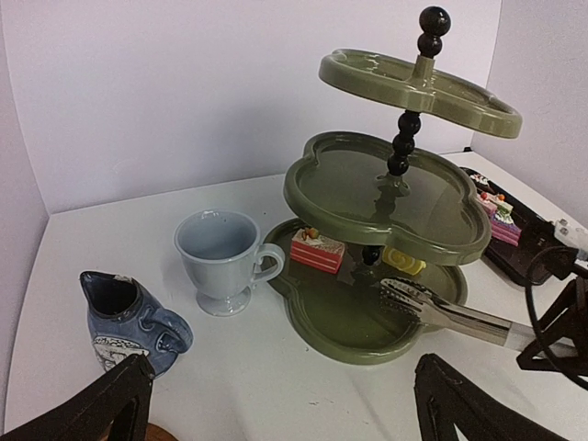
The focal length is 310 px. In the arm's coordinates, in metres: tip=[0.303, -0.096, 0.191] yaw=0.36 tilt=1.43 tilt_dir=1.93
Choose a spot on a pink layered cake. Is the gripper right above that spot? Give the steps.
Pink layered cake: pixel (313, 250)
Going straight down, the gripper lands: below the image
Gap right in the image ≈ 0.044 m
Gap up in the image ≈ 0.256 m
Image right, in the arm's axes = (cos(yaw), sin(yaw)) = (cos(0.36), sin(0.36)) = (0.936, 0.352)
Image up, in the arm's axes = (-sin(yaw), cos(yaw)) = (-0.352, 0.936)
Move = gap right * image right + gap up * image up = 0.044 * (0.936, 0.352) + 0.256 * (-0.352, 0.936) = (-0.049, 0.255) m
Goal = tip + move = (0.303, -0.096) + (-0.049, 0.255) = (0.254, 0.159) m
Distance to move = sqrt((-0.049)^2 + 0.255^2) = 0.260 m
Lined up (within 0.02 m)? 0.260 >= 0.02, so no
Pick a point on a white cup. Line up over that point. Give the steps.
White cup: pixel (217, 243)
Going straight down, the gripper lands: below the image
Gap right in the image ≈ -0.070 m
Gap up in the image ≈ 0.227 m
Image right, in the arm's axes = (cos(yaw), sin(yaw)) = (cos(0.36), sin(0.36)) = (0.936, 0.352)
Image up, in the arm's axes = (-sin(yaw), cos(yaw)) = (-0.352, 0.936)
Move = gap right * image right + gap up * image up = -0.070 * (0.936, 0.352) + 0.227 * (-0.352, 0.936) = (-0.145, 0.188) m
Goal = tip + move = (0.303, -0.096) + (-0.145, 0.188) = (0.158, 0.092) m
Distance to move = sqrt((-0.145)^2 + 0.188^2) = 0.237 m
Lined up before the move (within 0.02 m)? 0.237 >= 0.02, so no
